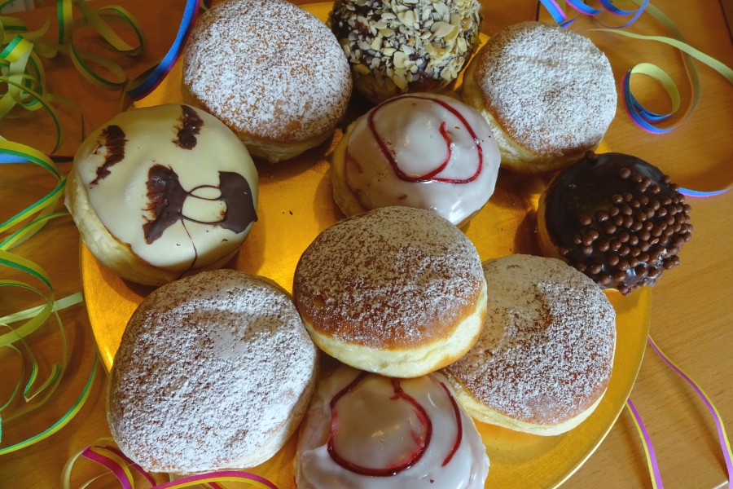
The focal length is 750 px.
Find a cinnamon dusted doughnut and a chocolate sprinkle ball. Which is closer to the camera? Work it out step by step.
Cinnamon dusted doughnut: at (210, 374), depth ≈ 30.7 cm
Chocolate sprinkle ball: at (616, 220), depth ≈ 37.9 cm
Depths: 30.7 < 37.9
Answer: cinnamon dusted doughnut
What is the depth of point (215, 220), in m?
0.35
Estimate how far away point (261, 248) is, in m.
0.40
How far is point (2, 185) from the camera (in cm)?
42.6
